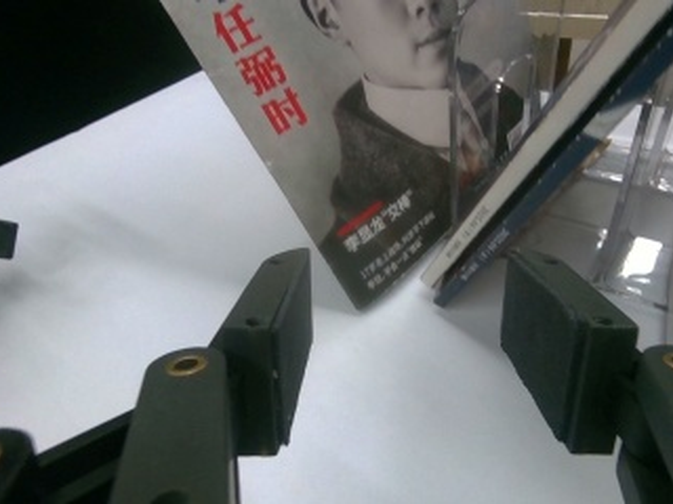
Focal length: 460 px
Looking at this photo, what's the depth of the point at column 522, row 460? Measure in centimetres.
16.2 centimeters
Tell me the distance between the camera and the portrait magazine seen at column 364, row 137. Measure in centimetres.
22.8 centimeters
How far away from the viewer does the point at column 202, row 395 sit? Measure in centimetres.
6.2 centimeters
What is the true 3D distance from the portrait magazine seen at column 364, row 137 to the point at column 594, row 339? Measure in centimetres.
17.7 centimeters
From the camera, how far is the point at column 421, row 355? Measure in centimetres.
20.5 centimeters
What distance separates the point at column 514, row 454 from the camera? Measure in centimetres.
16.5 centimeters
